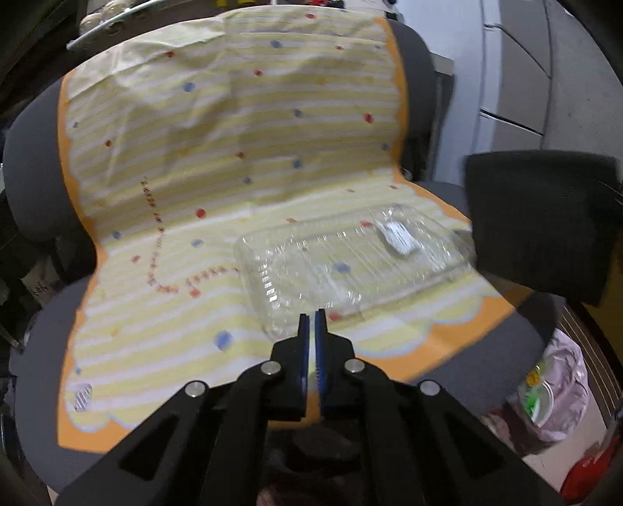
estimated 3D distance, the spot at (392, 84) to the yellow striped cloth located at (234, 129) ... 27.7 cm
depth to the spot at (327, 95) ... 29.5 cm
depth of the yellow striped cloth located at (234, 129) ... 28.2 cm
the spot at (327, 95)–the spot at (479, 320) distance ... 35.0 cm
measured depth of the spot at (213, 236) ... 30.2 cm
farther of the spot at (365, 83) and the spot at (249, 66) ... the spot at (365, 83)
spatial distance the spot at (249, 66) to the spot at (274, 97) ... 6.2 cm
